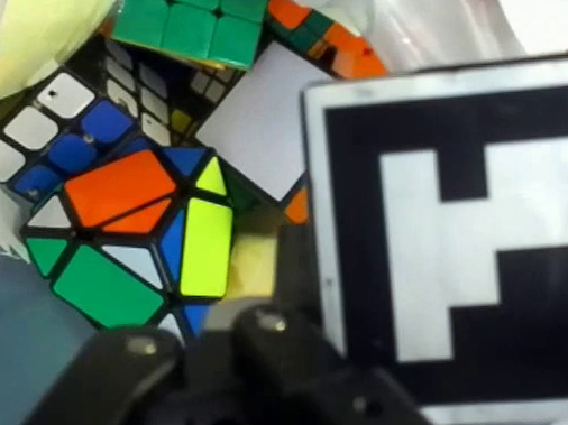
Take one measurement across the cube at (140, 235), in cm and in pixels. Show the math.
True size ≈ 7.1 cm
Opposite edges: (28, 222), (230, 246)
Size in pixels = sqrt((230 - 28)^2 + (246 - 222)^2) = 203 px
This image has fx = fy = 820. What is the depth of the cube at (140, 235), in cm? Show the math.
Distance = focal length * true size / size in pixels = 820 * 7.1 / 203 = 28.7 cm
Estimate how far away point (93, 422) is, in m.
0.099
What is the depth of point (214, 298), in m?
0.301
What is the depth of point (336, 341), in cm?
12.5
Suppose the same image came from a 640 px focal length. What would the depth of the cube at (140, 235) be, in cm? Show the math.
Distance = focal length * true size / size in pixels = 640 * 7.1 / 203 = 22.4 cm
